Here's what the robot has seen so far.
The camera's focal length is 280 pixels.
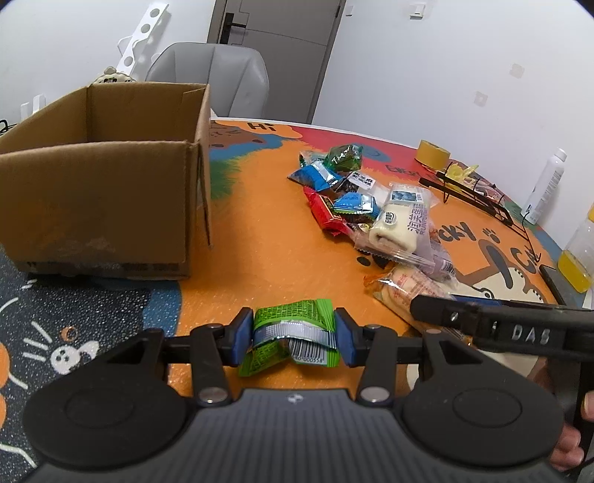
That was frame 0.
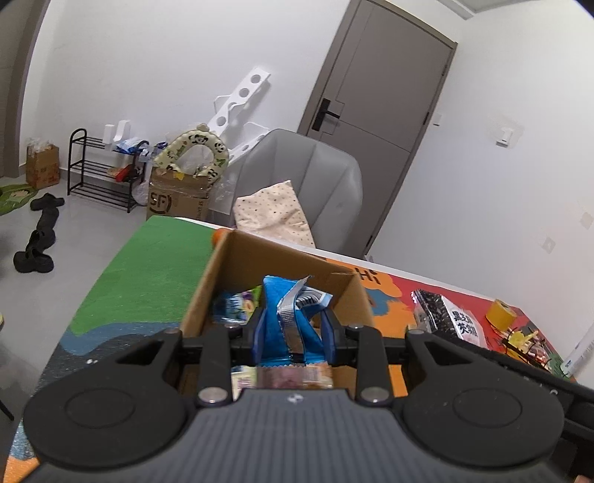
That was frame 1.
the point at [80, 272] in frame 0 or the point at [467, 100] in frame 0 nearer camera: point at [80, 272] in frame 0
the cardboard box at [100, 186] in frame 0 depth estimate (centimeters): 11.2
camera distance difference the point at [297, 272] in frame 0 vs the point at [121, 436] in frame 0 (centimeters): 17.3
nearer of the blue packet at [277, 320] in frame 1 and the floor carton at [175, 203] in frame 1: blue packet
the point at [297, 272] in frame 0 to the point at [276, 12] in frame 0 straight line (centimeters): 191.8
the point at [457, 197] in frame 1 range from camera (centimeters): 130.7
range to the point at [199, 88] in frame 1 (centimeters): 151.1
